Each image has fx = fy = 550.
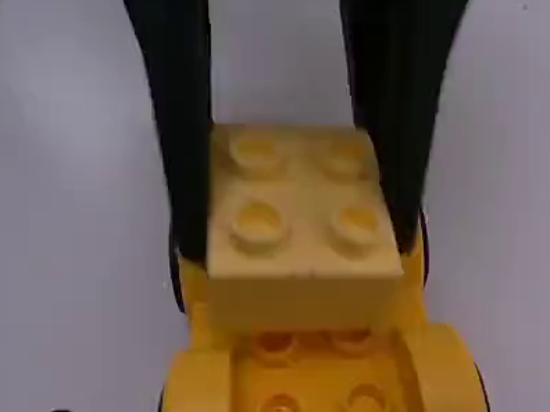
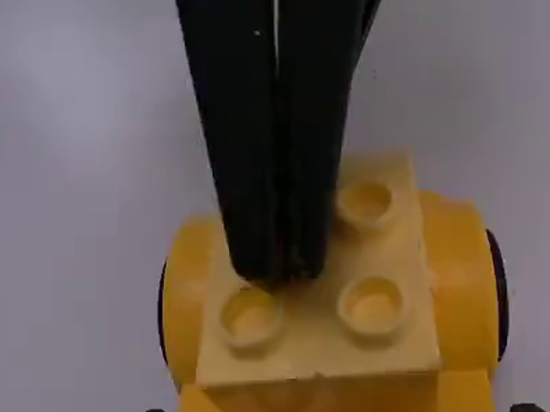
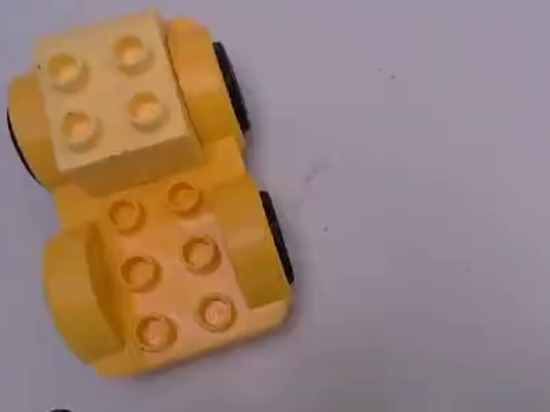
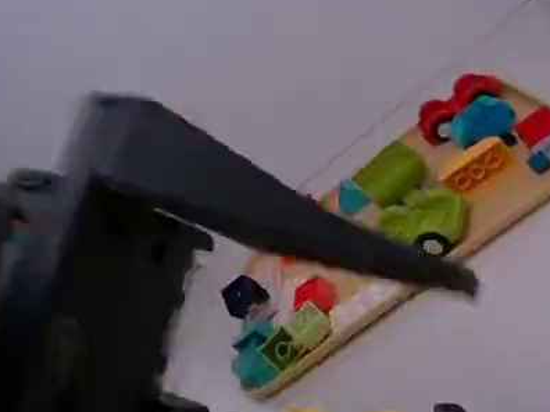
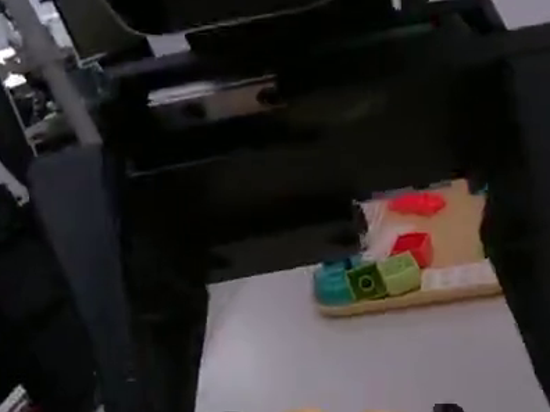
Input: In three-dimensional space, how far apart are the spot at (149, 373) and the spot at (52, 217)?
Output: 0.039 m
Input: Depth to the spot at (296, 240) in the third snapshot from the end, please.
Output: 0.163 m
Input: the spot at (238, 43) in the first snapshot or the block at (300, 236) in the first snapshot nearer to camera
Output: the block at (300, 236) in the first snapshot
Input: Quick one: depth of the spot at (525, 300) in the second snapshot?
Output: 0.112 m
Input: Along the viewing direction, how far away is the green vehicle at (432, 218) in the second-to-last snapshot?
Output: 0.447 m
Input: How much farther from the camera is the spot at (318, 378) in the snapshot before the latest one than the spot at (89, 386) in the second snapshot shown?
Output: 0.330 m
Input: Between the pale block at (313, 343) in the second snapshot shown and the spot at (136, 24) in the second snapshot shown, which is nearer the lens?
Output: the pale block at (313, 343) in the second snapshot shown
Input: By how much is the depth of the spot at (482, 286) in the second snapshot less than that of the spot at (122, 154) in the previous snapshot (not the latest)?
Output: 0.028 m
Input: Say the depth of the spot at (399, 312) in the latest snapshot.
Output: 0.461 m
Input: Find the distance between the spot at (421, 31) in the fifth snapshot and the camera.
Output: 0.128 m
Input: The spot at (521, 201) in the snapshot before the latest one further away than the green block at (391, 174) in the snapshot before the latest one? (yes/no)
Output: no
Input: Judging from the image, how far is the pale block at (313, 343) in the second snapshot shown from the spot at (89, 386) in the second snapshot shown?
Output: 0.065 m
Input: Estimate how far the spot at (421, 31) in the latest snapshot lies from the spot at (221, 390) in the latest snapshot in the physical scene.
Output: 0.392 m
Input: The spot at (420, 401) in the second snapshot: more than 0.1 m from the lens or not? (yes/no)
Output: no
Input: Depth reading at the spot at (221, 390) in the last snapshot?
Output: 0.458 m
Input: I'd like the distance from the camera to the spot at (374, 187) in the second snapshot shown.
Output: 0.087 m
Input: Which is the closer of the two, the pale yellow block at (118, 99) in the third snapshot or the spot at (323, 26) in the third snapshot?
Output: the pale yellow block at (118, 99) in the third snapshot
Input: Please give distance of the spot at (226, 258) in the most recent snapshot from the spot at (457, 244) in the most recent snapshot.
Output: 0.399 m
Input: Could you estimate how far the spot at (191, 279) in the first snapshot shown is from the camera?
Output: 0.111 m
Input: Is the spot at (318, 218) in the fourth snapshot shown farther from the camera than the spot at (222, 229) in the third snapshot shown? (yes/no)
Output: no
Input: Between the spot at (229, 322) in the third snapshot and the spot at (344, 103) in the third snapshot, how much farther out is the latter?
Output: 0.039 m
